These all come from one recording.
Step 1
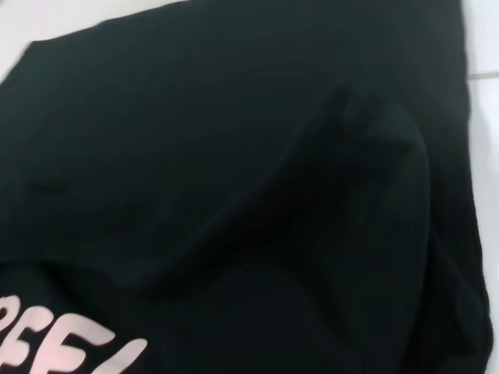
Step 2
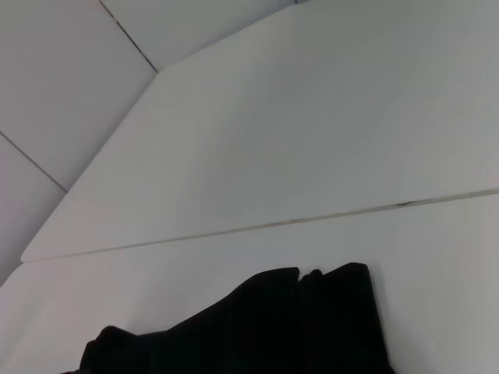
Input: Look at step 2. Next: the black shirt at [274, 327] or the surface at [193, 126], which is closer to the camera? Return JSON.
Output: {"estimate": "black shirt at [274, 327]"}
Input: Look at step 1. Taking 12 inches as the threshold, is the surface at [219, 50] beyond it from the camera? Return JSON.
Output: {"estimate": true}
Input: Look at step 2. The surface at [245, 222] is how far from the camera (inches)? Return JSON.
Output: {"estimate_in": 20.0}
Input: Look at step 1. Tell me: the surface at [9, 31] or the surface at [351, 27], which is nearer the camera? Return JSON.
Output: {"estimate": "surface at [351, 27]"}
